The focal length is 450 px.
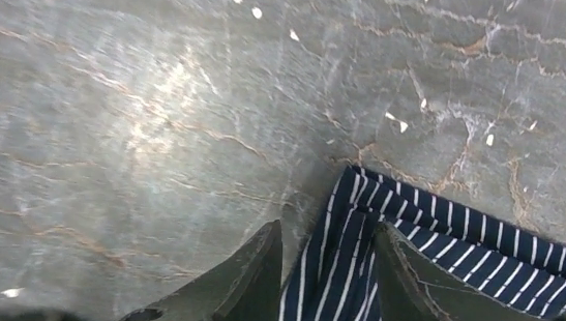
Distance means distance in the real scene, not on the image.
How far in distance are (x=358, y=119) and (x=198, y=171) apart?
0.189 ft

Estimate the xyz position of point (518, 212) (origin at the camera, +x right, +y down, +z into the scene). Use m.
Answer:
(0.087, 0.019, 0.155)

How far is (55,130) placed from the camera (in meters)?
0.157

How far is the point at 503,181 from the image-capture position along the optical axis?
0.153m

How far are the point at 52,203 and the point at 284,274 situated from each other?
0.084m

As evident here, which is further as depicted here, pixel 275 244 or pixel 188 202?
pixel 188 202

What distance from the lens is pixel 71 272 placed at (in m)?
0.167

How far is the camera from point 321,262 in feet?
0.529

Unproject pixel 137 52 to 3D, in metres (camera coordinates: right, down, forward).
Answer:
(-0.046, -0.035, 0.151)

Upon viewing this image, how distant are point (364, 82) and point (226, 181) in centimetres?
5.8

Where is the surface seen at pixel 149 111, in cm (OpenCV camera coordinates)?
(-4.4, -1.6, 15.5)

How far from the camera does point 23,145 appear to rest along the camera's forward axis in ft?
0.521

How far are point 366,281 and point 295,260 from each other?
0.091 feet

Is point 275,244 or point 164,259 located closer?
point 275,244

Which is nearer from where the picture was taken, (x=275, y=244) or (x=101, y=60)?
(x=275, y=244)

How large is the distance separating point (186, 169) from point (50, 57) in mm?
55

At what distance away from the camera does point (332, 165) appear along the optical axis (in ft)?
0.508

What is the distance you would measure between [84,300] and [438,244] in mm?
131

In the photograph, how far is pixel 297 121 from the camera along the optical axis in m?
0.153

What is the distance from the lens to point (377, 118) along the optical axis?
15.1 centimetres

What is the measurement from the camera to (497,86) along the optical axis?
14.7cm
